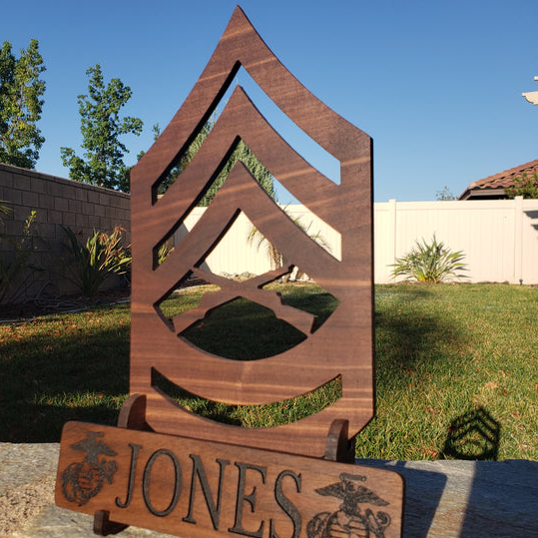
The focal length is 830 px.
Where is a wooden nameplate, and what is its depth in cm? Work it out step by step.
Pixel: (236, 497)
Opposite edges: (59, 464), (400, 533)
Span in the image = √((400 − 59)² + (533 − 464)²) = 348 px
Actual span ≈ 24.0 cm
Distance = focal length × actual span / span in the image = 830 × 24.0 / 348 = 57.2 cm
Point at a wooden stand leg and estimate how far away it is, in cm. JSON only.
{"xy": [331, 454], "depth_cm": 57.1}
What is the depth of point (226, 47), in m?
0.646
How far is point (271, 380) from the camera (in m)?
0.627
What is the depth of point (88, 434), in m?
0.628
